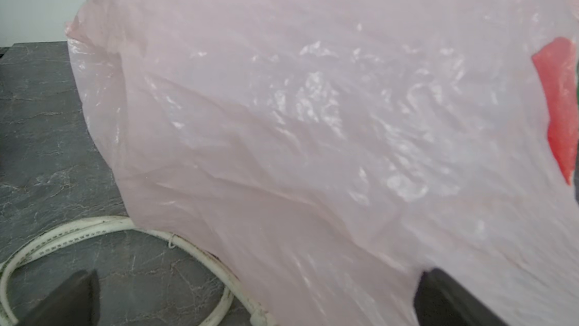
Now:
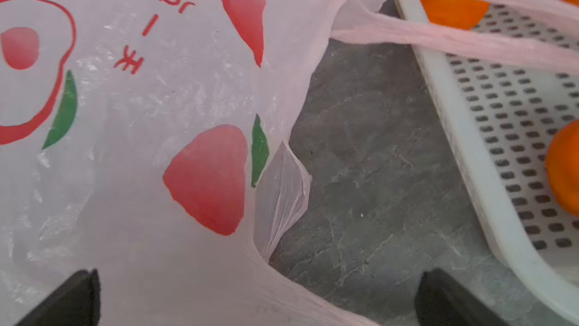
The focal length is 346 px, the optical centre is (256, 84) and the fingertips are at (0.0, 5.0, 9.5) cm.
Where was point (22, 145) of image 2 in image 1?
out of view
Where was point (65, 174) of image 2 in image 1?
[474, 7]
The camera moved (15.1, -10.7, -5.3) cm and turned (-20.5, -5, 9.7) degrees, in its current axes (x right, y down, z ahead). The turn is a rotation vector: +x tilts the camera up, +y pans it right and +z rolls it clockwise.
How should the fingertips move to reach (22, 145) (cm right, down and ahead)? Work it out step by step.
Same point in image 1: out of view, so can't triangulate
Estimated depth ~ 14.6 cm
Right of the camera ~ -9.9 cm
Down from the camera ~ 2.4 cm
From the fingertips = (right, down, depth) - fingertips = (-9.9, 2.4, 14.6) - (0.0, 5.0, 9.5) = (-9.9, -2.6, 5.1) cm
Between the fingers? no
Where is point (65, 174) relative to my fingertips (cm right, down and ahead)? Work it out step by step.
Same point in image 1: (474, 7)
Lens distortion: small
With the camera's turn undone = (474, 7) rotated by (20.5, 5, -9.7) degrees = (535, -205)
Disparity in x = 535 - 65 = 470 px
Pixels from centre = 535 - 256 = 279 px
Depth = (focal length * move right - pixels from centre * move ahead) / disparity = (346 * 15.1 - 279 * (-5.3)) / 470 = (5224.6 - (-1478.7)) / 470 = 6703.3 / 470 = 14.3 cm
Right of the camera ~ -7.9 cm
Down from the camera ~ 3.5 cm
From the fingertips = (right, down, depth) - fingertips = (-7.9, 3.5, 14.3) - (0.0, 5.0, 9.5) = (-7.9, -1.5, 4.8) cm
Between the fingers? no
